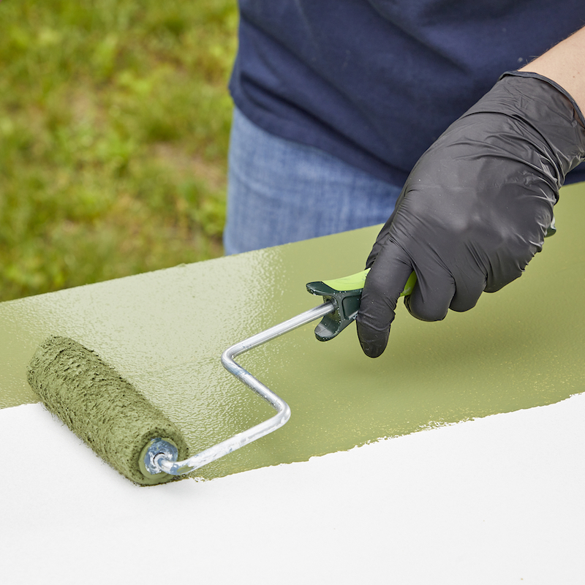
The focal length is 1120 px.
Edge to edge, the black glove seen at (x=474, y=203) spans 9 cm.
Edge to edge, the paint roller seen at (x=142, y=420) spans 9 cm.
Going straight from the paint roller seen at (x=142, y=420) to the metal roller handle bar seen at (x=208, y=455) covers 4 cm.
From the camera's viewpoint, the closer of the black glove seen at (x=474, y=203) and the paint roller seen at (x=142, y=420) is the paint roller.
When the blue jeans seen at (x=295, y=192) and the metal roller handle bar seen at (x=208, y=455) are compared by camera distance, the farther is the blue jeans.
